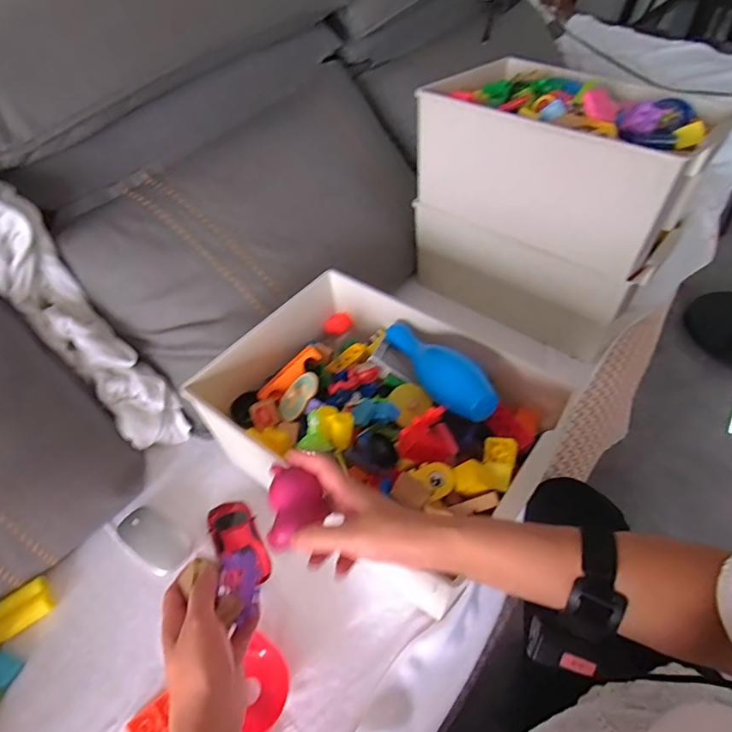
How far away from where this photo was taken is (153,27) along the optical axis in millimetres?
712

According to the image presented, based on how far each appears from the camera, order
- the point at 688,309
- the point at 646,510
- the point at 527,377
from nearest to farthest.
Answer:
1. the point at 527,377
2. the point at 646,510
3. the point at 688,309

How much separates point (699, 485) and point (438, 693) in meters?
0.939

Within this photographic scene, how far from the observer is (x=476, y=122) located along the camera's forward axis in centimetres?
70.5

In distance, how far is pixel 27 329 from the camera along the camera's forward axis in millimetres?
643

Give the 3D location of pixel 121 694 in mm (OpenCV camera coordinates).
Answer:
(-270, 364, 515)

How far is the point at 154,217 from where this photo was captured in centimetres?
71.3

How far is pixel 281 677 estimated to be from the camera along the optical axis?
49.9 cm

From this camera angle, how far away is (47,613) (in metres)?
0.565

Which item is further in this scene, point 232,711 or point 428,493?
point 428,493

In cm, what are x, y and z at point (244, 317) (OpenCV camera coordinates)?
(-18.8, -7.3, 74.0)

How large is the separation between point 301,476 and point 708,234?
116.7cm

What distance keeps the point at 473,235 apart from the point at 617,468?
2.329ft

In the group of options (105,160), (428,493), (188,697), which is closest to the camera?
(188,697)

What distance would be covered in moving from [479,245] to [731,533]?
892 millimetres

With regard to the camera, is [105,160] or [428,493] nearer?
[428,493]

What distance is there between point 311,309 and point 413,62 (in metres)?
0.710

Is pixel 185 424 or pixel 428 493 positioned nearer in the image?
pixel 428 493

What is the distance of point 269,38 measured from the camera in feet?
2.854

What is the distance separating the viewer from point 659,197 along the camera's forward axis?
0.605 m

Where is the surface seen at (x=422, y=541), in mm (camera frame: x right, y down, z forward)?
(44, 137, 365)

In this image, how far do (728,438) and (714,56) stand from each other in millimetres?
979

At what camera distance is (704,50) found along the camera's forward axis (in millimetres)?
1284
